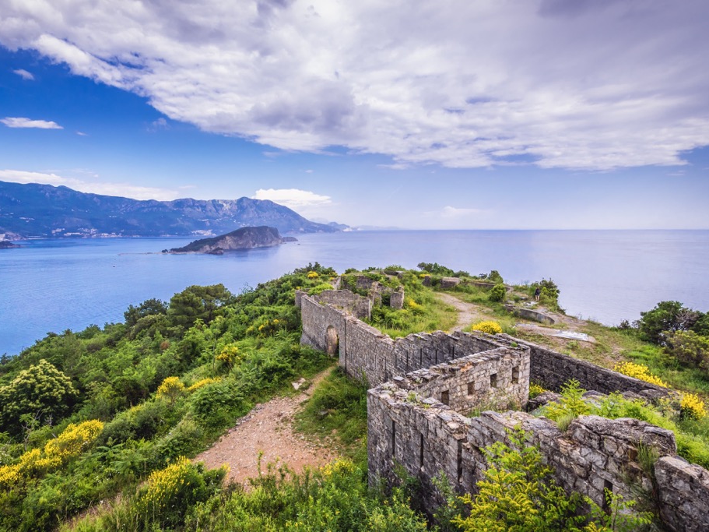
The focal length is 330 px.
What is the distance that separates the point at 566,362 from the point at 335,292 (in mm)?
11383

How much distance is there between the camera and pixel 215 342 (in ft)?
71.4

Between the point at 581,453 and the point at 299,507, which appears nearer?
the point at 581,453

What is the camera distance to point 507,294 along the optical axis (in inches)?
996

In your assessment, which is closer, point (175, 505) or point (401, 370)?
point (175, 505)

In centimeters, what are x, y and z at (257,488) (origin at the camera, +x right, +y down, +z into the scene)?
(-205, 471, 699)

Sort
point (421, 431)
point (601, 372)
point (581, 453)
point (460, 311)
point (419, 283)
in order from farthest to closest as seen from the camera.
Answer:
1. point (419, 283)
2. point (460, 311)
3. point (601, 372)
4. point (421, 431)
5. point (581, 453)

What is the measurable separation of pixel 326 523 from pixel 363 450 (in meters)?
3.56

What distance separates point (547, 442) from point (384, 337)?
695 centimetres

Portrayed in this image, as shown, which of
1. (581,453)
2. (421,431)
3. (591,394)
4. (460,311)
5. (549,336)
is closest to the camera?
(581,453)

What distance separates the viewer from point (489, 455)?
4.09 metres

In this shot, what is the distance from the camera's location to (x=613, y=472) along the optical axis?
331cm

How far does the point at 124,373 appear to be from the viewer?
18.0 meters

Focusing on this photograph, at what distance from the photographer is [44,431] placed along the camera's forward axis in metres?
13.0

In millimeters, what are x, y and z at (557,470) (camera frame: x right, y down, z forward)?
(2273, 2301, 3746)

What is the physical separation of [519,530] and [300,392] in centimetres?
985

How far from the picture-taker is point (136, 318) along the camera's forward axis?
37837 mm

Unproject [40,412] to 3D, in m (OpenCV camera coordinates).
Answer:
(-14.72, 6.93, 15.58)

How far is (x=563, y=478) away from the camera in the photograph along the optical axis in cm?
368

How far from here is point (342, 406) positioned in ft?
35.1

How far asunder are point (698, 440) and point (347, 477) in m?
5.43

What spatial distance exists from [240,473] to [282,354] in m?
6.10

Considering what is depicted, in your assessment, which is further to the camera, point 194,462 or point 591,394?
point 194,462
